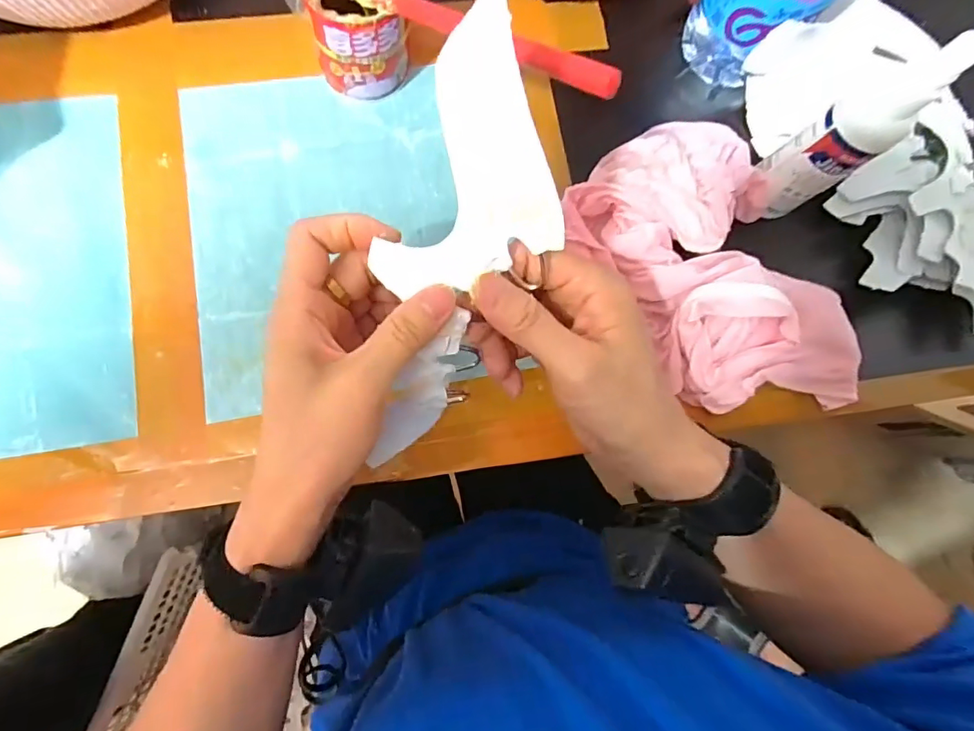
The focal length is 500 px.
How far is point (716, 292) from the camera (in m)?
0.301
